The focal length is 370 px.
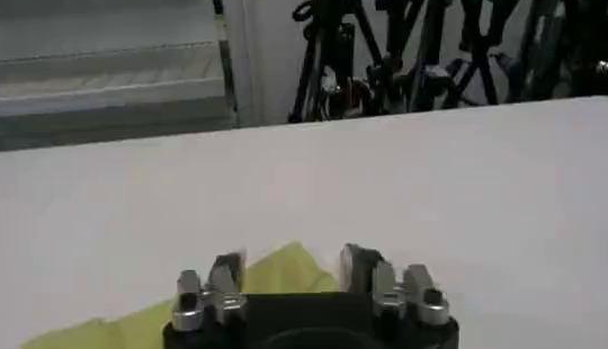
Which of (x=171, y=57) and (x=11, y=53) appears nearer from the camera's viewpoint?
(x=171, y=57)

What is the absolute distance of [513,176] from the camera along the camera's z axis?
258 mm

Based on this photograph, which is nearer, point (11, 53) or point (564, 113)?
point (564, 113)

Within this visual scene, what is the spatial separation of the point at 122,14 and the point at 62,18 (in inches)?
6.86

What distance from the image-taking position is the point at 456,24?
1125mm

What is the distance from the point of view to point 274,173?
0.269m

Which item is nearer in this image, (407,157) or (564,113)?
(407,157)

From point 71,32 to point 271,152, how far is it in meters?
1.083

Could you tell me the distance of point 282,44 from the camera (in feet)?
4.134

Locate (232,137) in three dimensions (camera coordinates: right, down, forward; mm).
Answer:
(-62, -32, 322)

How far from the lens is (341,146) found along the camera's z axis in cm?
30.0

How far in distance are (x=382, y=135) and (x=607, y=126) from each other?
7.27 inches

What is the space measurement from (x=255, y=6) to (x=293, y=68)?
23.0 centimetres

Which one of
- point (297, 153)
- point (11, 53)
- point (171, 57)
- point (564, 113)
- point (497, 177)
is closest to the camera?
point (497, 177)

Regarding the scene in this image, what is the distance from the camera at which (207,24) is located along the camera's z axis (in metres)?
1.094

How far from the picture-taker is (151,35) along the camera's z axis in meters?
1.075

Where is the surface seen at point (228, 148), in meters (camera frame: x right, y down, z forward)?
(-0.063, -0.022, 0.305)

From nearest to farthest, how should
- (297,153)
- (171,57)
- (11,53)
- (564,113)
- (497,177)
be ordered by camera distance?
(497,177) → (297,153) → (564,113) → (171,57) → (11,53)

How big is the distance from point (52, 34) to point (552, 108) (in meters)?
1.241

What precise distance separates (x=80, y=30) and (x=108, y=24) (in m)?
0.084

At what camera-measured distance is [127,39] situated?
106.4 centimetres

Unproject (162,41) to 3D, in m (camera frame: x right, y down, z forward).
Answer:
(-0.413, -0.388, 1.076)

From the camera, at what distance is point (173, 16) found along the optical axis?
1.064m
